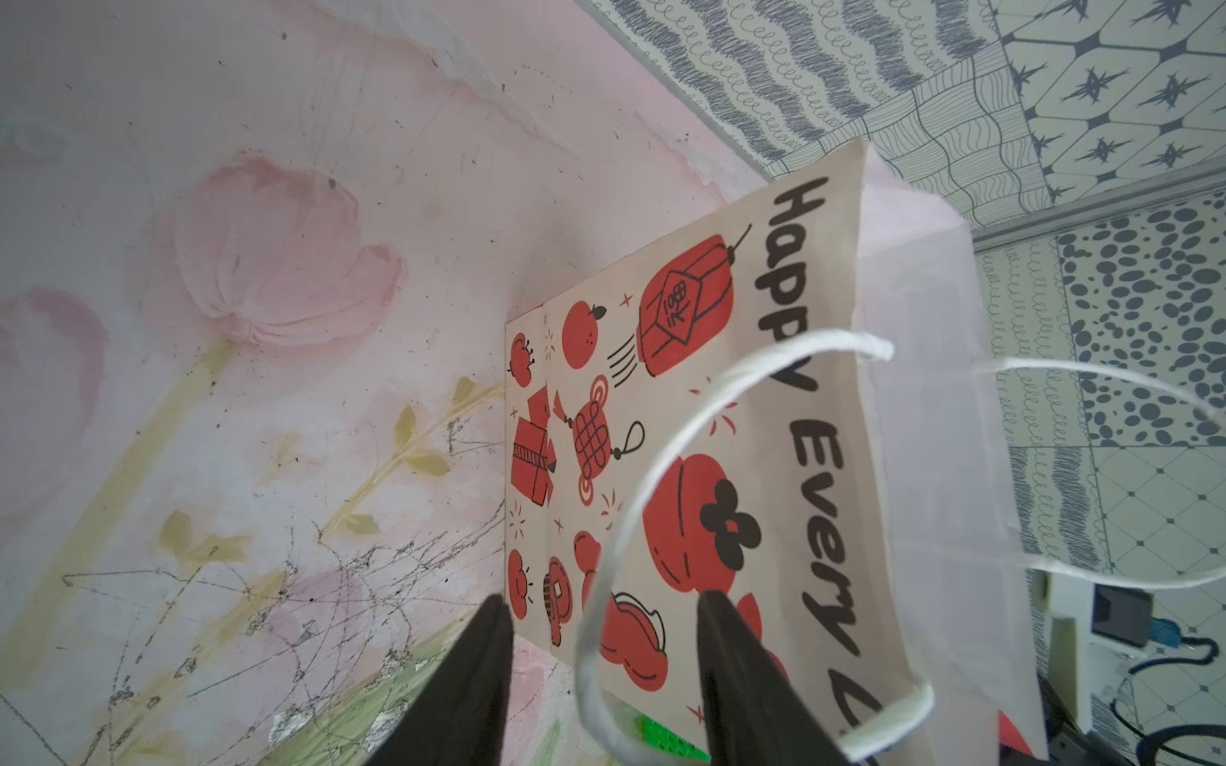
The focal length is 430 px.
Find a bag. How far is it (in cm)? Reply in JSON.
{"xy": [836, 509], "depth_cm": 12.1}
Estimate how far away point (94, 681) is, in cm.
19.0
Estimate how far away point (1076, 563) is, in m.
0.600
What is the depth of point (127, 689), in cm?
19.6
